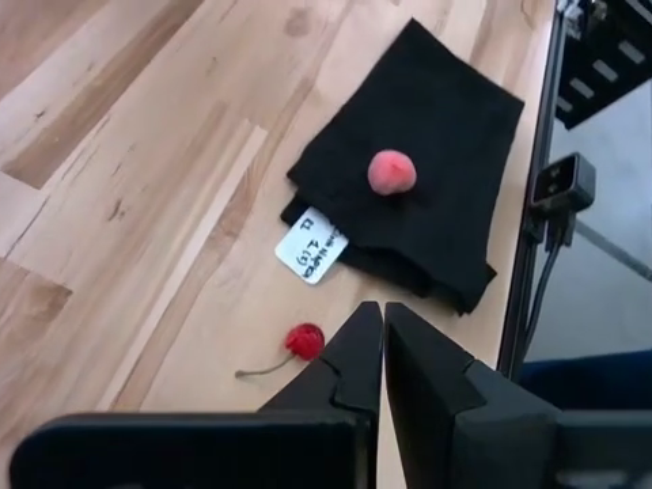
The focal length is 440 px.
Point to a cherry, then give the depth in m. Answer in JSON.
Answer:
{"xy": [303, 341], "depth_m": 0.258}

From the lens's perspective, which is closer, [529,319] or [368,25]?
[529,319]

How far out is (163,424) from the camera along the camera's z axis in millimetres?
35

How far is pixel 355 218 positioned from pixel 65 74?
200mm

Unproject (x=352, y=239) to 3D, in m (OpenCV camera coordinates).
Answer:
(0.019, -0.003, 0.303)

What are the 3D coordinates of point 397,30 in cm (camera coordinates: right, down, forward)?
(6.7, -20.0, 40.8)

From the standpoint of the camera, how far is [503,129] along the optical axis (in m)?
0.395

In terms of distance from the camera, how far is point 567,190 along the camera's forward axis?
355mm

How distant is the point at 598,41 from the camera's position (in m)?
0.660

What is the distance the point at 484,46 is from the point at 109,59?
363 mm

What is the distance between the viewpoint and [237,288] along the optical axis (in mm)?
272

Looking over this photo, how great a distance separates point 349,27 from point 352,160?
0.138 metres

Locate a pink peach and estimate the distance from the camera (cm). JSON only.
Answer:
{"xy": [390, 173], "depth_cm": 31.0}

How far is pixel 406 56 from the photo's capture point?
391 millimetres

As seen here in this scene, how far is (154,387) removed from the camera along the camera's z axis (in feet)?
0.780

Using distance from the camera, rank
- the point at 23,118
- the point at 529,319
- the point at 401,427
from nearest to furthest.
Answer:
the point at 401,427 → the point at 23,118 → the point at 529,319

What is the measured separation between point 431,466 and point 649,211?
2.577 meters

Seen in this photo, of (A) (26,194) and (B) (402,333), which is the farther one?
(A) (26,194)

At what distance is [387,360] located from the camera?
3.60 inches
